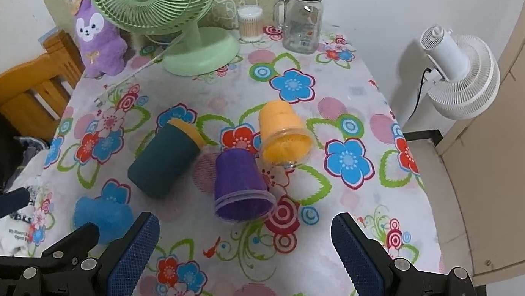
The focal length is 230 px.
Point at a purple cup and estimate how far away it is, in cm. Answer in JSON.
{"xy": [243, 197], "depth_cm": 23.6}
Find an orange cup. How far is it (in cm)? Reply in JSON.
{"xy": [275, 127], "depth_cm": 28.9}
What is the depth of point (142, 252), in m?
0.093
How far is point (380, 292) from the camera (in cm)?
6.1
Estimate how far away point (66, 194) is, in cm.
33.1
